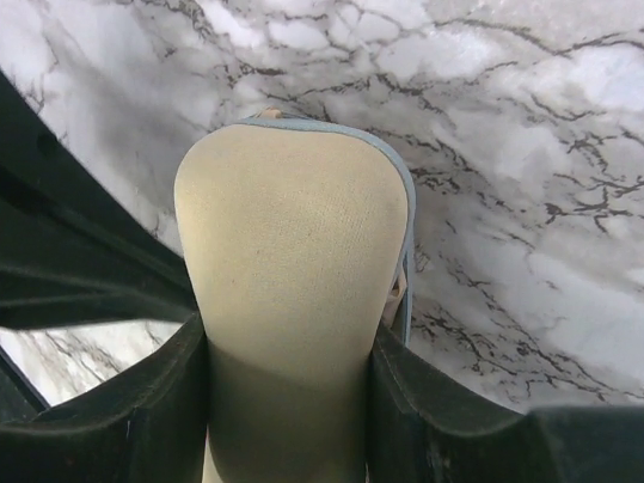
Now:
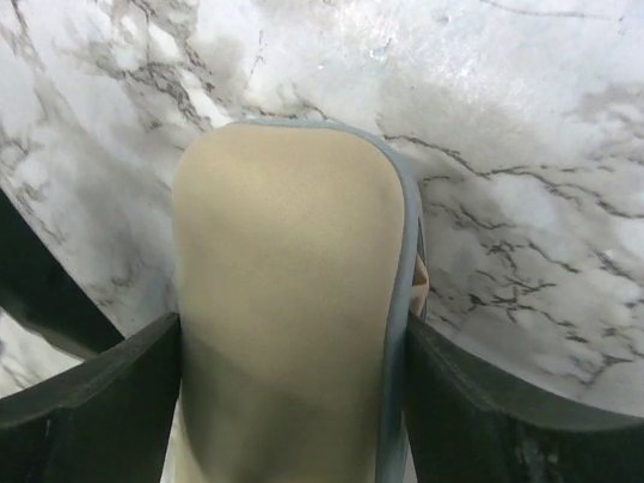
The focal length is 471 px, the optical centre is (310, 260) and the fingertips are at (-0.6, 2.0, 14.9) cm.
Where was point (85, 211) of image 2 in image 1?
[106, 159]
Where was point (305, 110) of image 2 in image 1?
[337, 6]
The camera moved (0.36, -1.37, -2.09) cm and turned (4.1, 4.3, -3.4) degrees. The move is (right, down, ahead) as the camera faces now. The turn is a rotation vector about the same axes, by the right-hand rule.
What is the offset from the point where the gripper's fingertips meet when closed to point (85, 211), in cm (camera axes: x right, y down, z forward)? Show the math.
Same point in image 1: (106, 159)
Lens distortion: small
Corrected for the turn = (106, 159) rotated by (-4.1, -4.3, 3.4) degrees = (71, 178)
Shift in y = 178 - 211 = -33 px
Pixels from centre = 178 - 260 = -82 px
Depth = (focal length * move down - pixels from centre * move ahead) / shift = (471 * (-1.37) - (-82) * (-2.09)) / (-33) = (-645.27 - 171.38) / (-33) = -816.65 / (-33) = 24.7 cm
Right of the camera = (x - centre x) * depth / focal length = (85 - 310) * 24.7 / 471 = -11.8 cm
Down from the camera = (y - centre y) * depth / focal length = (211 - 260) * 24.7 / 471 = -2.6 cm
Offset = (right, down, depth) - fingertips = (-11.8, -2.6, 24.7) - (-0.6, 2.0, 14.9) = (-11.2, -4.6, 9.8) cm
Between the fingers? no
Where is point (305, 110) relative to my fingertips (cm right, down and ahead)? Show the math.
Same point in image 1: (337, 6)
Lens distortion: small
Corrected for the turn = (337, 6) rotated by (-4.1, -4.3, 3.4) degrees = (315, 49)
Shift in y = 49 - 110 = -61 px
Pixels from centre = 49 - 260 = -211 px
Depth = (focal length * move down - pixels from centre * move ahead) / shift = (471 * (-1.37) - (-211) * (-2.09)) / (-61) = (-645.27 - 440.99) / (-61) = -1086.26 / (-61) = 17.8 cm
Right of the camera = (x - centre x) * depth / focal length = (305 - 310) * 17.8 / 471 = -0.2 cm
Down from the camera = (y - centre y) * depth / focal length = (110 - 260) * 17.8 / 471 = -5.7 cm
Offset = (right, down, depth) - fingertips = (-0.2, -5.7, 17.8) - (-0.6, 2.0, 14.9) = (0.4, -7.7, 2.9) cm
Between the fingers? no
